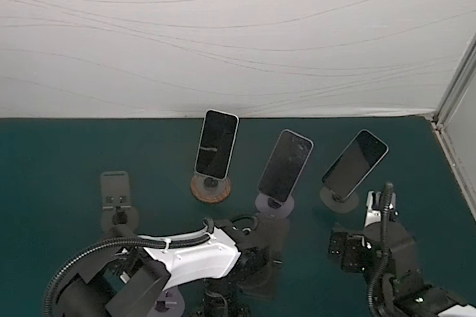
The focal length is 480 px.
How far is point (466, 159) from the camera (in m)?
1.220
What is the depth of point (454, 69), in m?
1.172
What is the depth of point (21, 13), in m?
1.034
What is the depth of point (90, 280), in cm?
54.2
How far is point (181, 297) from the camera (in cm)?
93.4
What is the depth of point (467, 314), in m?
0.593
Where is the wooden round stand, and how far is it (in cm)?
(211, 190), 110.0 cm
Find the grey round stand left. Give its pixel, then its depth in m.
(119, 219), 1.058 m
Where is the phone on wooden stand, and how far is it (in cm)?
(222, 126), 100.8 cm
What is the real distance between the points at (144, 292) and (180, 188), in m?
0.590
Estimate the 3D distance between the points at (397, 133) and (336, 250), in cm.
55.5
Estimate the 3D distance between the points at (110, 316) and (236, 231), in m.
0.273
